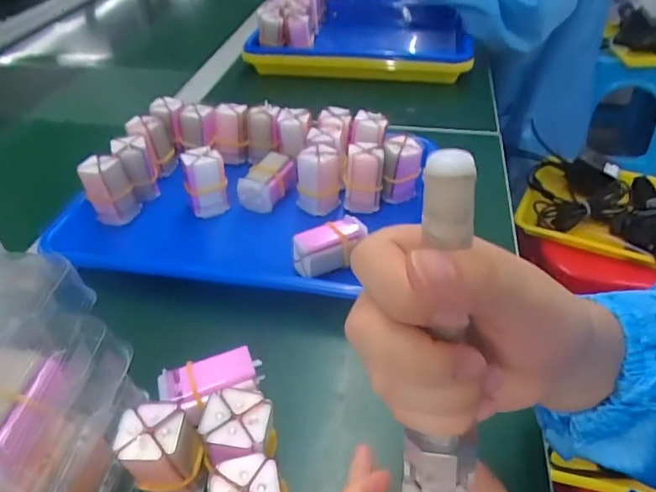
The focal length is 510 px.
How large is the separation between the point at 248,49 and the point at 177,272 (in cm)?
42.7

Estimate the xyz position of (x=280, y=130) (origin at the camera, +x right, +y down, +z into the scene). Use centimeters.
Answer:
(-4.9, -11.7, 51.6)

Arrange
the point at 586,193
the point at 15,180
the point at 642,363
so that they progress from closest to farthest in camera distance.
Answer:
the point at 642,363 < the point at 15,180 < the point at 586,193

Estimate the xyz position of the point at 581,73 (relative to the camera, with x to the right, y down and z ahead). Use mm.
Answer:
(577, -392, 1157)

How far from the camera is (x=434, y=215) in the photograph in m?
0.170

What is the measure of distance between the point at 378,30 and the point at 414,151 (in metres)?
0.485

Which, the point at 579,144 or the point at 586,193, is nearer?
the point at 586,193

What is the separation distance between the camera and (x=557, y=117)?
121.7 centimetres

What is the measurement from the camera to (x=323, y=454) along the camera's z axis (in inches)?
12.31

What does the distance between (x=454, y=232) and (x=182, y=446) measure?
19.7 centimetres

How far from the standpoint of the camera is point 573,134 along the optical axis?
1.421m

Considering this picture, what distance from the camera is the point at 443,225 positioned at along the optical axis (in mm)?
169

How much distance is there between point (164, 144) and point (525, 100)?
0.732 m

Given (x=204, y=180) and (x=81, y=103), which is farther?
(x=81, y=103)

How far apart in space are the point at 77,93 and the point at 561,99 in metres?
0.989

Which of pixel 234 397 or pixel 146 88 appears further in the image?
pixel 146 88

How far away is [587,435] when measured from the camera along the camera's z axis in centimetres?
25.6

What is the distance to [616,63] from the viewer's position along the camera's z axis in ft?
4.950

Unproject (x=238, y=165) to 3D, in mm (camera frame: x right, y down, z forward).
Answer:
(-98, -88, 560)

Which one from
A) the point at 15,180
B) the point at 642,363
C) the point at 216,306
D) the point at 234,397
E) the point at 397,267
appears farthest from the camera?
the point at 15,180

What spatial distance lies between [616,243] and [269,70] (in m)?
0.606

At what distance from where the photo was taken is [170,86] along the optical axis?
2.637ft

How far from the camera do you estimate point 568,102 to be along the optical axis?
119.7 centimetres
